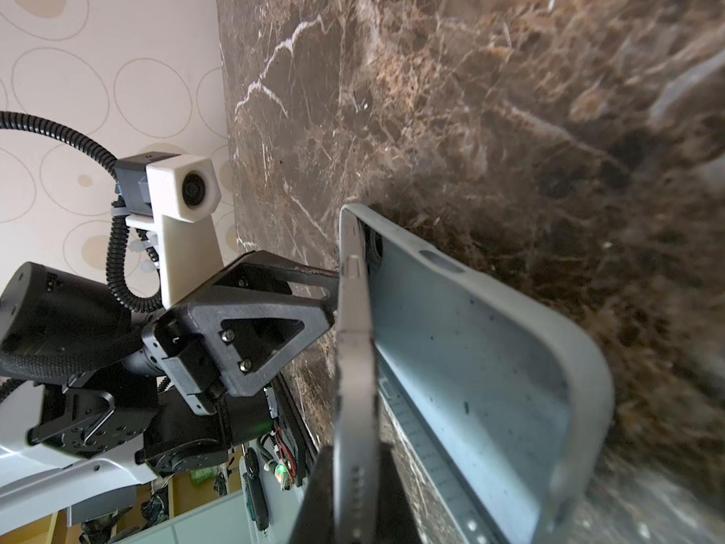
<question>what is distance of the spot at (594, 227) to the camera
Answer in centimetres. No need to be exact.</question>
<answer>9</answer>
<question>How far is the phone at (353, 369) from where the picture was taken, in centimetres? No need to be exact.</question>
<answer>6</answer>
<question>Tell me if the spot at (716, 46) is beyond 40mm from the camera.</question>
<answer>yes</answer>
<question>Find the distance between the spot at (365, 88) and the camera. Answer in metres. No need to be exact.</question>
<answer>0.17</answer>
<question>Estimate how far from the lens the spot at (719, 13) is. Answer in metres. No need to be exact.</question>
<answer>0.06</answer>
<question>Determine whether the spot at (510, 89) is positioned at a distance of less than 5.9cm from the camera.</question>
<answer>no</answer>
